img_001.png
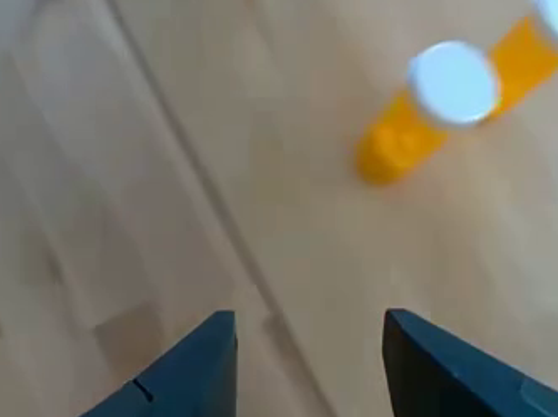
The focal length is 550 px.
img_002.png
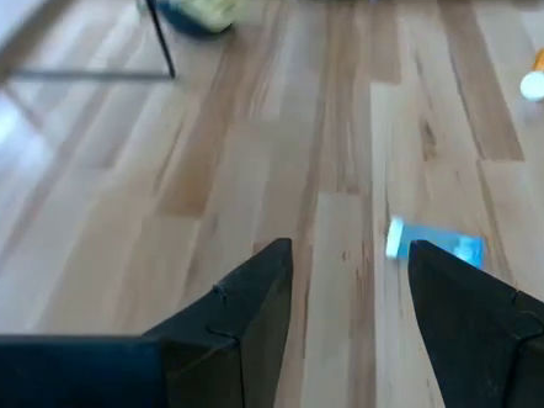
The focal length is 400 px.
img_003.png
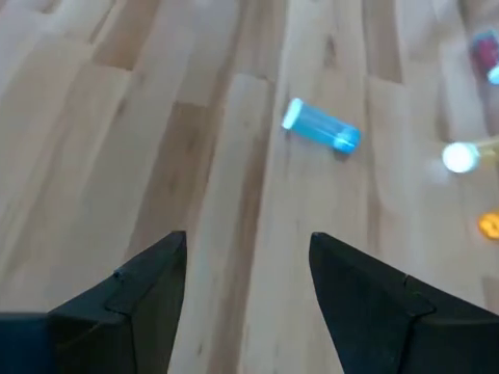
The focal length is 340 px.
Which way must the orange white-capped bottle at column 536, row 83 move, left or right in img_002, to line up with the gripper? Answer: left
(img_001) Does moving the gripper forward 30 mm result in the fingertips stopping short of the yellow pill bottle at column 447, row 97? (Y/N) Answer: Y
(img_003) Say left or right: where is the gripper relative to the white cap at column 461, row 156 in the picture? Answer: left
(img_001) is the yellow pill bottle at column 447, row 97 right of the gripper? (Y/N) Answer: Y
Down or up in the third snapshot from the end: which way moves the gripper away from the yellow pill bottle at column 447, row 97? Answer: down
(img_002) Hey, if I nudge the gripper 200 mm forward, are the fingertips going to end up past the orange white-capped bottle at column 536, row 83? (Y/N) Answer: N
